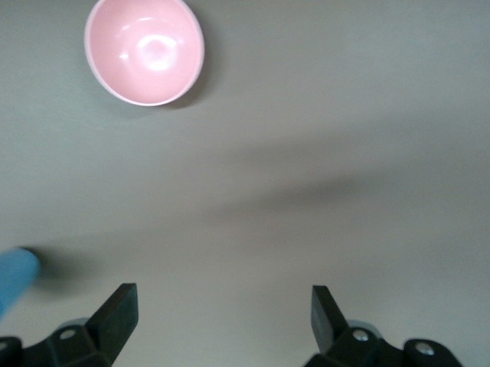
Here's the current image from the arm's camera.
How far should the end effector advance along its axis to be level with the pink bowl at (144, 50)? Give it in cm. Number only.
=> 25.4
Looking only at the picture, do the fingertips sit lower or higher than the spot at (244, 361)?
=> higher
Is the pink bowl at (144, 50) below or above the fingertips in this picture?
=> above
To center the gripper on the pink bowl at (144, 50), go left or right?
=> left
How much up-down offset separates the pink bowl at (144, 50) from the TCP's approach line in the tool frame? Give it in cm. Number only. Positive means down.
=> -21.1
